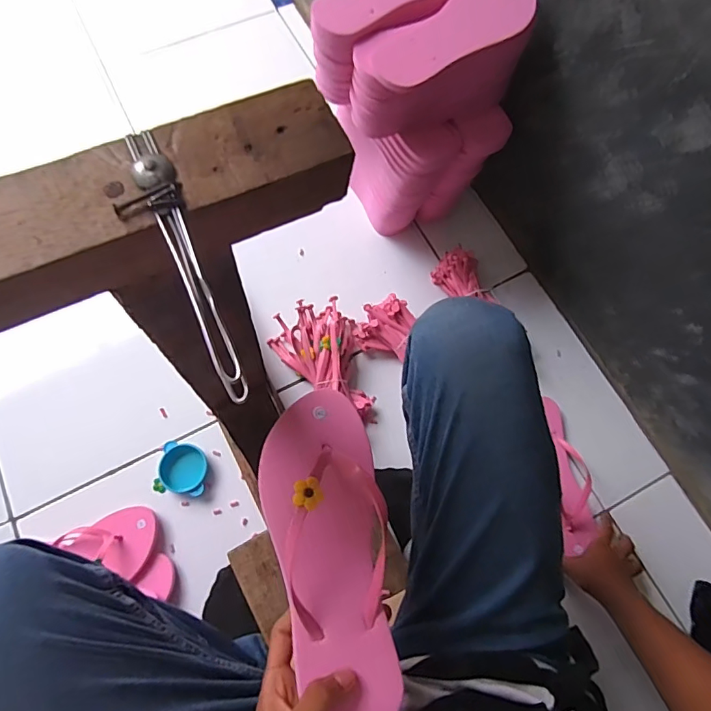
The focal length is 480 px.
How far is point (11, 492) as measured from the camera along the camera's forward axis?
2.334 ft

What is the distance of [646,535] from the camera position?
74.8cm

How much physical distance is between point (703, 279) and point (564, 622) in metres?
0.43

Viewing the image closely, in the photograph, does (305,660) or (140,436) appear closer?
(305,660)

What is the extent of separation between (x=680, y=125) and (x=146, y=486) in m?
0.83

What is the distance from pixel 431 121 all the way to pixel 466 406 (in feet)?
1.47

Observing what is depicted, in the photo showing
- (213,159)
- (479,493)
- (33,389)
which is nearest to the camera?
(213,159)

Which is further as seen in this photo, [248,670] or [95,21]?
[95,21]

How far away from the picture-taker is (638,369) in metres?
0.74

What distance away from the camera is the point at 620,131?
606 mm

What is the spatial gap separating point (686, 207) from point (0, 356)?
102.4cm

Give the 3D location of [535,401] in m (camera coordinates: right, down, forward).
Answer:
(0.160, 0.040, 0.432)

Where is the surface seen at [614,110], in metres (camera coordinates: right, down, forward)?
(0.321, -0.304, 0.602)

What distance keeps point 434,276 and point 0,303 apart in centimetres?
70.0

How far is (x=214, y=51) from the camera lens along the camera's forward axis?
98.8 centimetres

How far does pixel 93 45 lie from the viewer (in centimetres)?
96.6

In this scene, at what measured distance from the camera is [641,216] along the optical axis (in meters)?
0.63

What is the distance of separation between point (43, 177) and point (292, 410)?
0.26m

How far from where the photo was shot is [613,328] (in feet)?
2.46

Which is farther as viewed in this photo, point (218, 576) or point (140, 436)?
point (140, 436)

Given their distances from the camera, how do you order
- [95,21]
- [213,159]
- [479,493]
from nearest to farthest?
1. [213,159]
2. [479,493]
3. [95,21]

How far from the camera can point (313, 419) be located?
42.0 cm

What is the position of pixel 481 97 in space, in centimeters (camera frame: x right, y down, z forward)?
(17.0, -34.9, 64.8)
